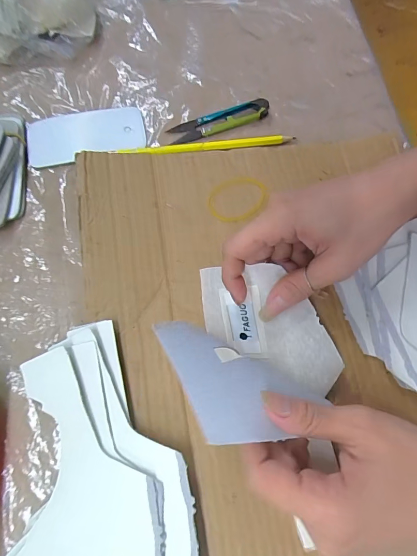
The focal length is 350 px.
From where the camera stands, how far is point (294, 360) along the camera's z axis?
0.255 meters

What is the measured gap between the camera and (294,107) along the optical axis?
33.3 centimetres

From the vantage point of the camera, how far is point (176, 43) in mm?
360

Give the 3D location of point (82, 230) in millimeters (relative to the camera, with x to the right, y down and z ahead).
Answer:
(-100, -37, 275)

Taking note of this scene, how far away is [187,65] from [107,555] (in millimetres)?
400

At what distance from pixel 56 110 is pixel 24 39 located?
7.5 centimetres

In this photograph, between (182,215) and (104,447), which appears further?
(182,215)

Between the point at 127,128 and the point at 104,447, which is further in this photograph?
the point at 127,128

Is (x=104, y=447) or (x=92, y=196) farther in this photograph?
(x=92, y=196)

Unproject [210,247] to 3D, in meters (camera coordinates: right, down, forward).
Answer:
(0.001, -0.025, 0.282)

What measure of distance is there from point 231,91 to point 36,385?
0.307m

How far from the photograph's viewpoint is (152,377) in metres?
0.249

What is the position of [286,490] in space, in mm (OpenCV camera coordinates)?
(37, 102, 166)

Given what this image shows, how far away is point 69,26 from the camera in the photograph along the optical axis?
0.335 meters

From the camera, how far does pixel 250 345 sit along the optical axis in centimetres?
25.1

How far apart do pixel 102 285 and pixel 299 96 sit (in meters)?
0.261

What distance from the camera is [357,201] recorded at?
0.696 ft

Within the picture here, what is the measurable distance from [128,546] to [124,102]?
352 millimetres

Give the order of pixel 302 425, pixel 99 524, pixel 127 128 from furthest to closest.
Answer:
1. pixel 127 128
2. pixel 99 524
3. pixel 302 425

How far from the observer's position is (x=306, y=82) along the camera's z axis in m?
0.347

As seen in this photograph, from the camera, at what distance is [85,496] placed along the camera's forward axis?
0.217 meters

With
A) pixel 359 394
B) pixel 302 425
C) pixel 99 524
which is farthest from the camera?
pixel 359 394

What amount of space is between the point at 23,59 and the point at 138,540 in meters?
0.417
